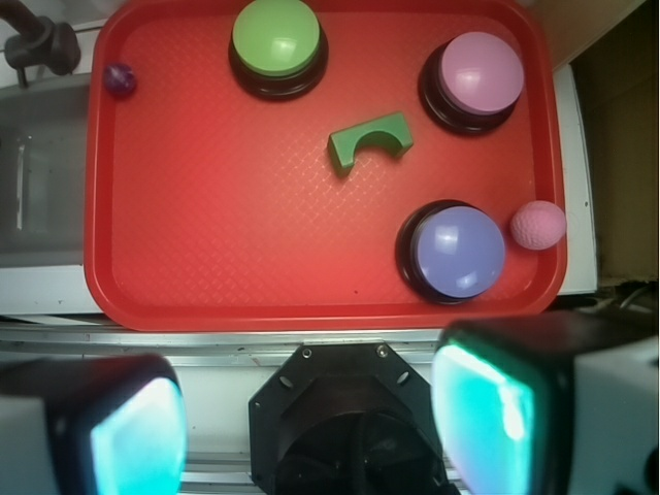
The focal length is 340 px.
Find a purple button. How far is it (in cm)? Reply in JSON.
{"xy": [456, 250], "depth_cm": 25.0}
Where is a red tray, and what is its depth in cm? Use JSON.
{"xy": [205, 258], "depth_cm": 28.7}
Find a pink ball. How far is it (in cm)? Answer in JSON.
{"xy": [538, 224], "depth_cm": 26.2}
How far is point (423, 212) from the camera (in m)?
0.275
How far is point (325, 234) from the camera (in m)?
0.289
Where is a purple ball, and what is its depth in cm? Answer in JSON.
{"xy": [121, 79], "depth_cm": 27.6}
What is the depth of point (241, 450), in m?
0.279
